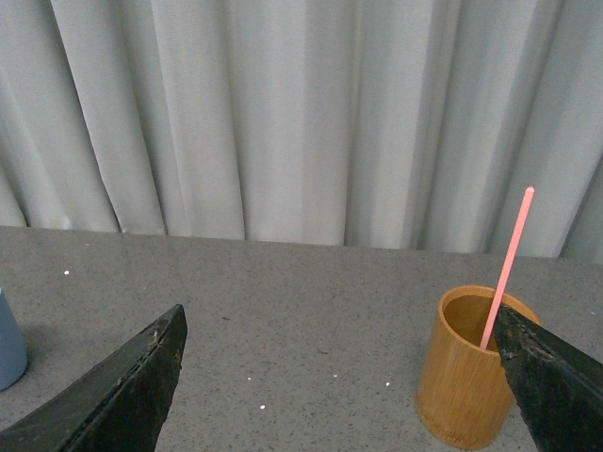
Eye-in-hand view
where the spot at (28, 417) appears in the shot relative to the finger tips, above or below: below
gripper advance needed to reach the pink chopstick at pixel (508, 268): 18.7 cm
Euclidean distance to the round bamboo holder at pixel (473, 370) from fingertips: 24.3 cm
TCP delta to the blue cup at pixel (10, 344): left: 31.5 cm, down: 23.0 cm, forward: 20.2 cm
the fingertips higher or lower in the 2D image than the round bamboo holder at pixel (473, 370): higher
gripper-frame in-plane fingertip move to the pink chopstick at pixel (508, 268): right: 17.0 cm, down: 12.0 cm
